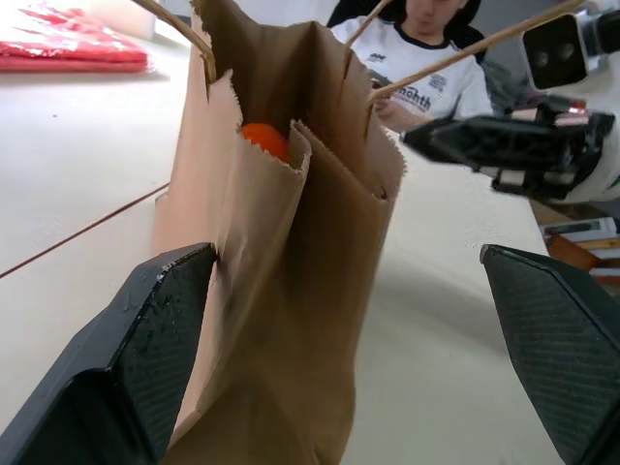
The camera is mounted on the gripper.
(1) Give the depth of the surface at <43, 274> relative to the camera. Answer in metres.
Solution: Approx. 0.21m
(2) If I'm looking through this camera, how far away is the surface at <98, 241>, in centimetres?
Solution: Approx. 25cm
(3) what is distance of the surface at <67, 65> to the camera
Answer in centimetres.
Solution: Approx. 41cm
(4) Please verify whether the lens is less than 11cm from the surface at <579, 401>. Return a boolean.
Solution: True
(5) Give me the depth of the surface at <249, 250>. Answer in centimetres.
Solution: Approx. 9cm
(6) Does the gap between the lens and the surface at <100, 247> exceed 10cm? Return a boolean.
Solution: True
